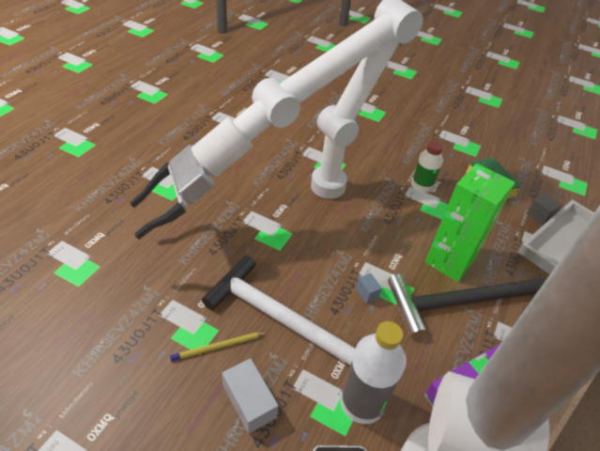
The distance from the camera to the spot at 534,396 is 16.0 inches.
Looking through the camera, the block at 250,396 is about 26.0 inches away.
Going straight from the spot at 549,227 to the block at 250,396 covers 27.0 inches.
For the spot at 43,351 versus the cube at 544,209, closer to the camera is the spot at 43,351.
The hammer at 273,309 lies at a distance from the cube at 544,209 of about 22.8 inches.
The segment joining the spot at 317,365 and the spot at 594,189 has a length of 30.0 inches.
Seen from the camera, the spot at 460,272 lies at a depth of 33.7 inches.
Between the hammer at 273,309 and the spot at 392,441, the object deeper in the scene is the hammer at 273,309.
